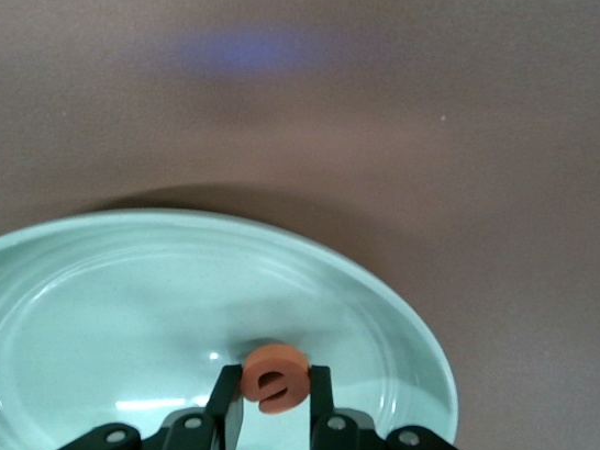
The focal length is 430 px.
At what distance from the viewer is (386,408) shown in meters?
0.171

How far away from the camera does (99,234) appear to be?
0.127 meters

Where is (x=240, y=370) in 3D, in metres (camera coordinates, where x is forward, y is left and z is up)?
(0.152, 0.022, -0.053)

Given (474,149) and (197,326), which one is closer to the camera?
(474,149)

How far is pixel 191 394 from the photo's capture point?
0.558ft

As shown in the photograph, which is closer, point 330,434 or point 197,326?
point 330,434

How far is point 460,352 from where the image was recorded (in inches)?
6.63

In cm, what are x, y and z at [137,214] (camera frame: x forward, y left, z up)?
(10.8, 4.1, 0.3)

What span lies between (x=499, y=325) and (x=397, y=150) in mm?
86

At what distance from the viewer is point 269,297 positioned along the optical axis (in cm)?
14.7

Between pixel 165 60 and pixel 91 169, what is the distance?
0.131 ft

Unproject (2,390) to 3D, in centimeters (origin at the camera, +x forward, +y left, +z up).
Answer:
(15.9, 11.2, -6.3)

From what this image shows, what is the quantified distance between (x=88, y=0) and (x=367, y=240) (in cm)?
10.3

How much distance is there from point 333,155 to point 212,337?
80 millimetres

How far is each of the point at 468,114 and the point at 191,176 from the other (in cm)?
8.4

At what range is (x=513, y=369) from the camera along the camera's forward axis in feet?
0.573

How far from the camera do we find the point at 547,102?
0.403 feet

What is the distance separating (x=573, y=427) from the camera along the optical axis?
0.195m

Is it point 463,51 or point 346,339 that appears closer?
point 463,51

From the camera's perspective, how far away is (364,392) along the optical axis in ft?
0.557

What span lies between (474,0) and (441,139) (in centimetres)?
3.7
